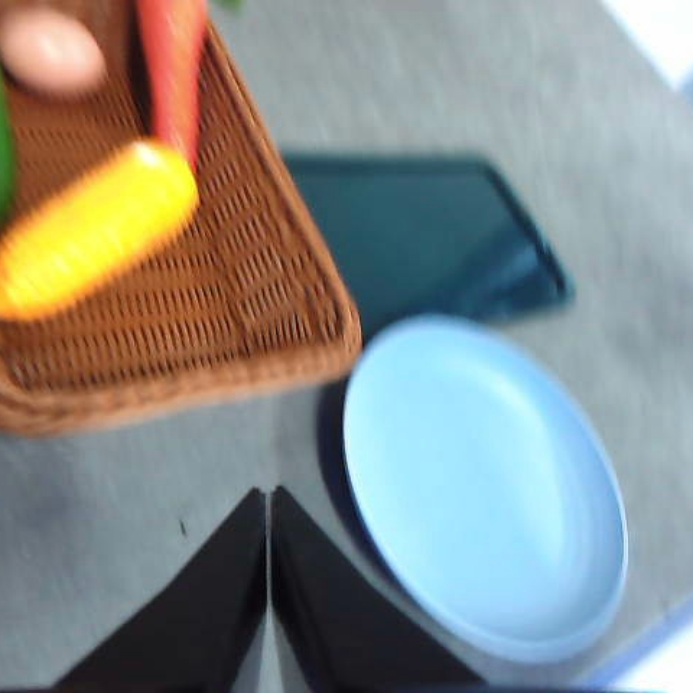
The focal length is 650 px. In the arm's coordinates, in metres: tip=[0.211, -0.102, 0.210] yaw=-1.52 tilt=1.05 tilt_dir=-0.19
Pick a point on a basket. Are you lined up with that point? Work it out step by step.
Basket: at (273, 309)
Where the gripper would land, going straight down: (92, 688)
Error right in the picture ≈ 0.065 m
Error up in the picture ≈ 0.187 m
Picture right, in the arm's axes = (cos(yaw), sin(yaw)) = (cos(-1.52), sin(-1.52)) = (0.051, -0.999)
Picture up, in the arm's axes = (-sin(yaw), cos(yaw)) = (0.999, 0.051)
Move = error right · picture right + error up · picture up = 0.065 · (0.051, -0.999) + 0.187 · (0.999, 0.051) = (0.190, -0.055) m
New position = tip + move = (0.211, -0.102) + (0.190, -0.055) = (0.401, -0.157) m
Length of the move = √(0.190² + (-0.055)²) = 0.198 m
Lined up (within 0.02 m)? 0.198 ≥ 0.02, so no
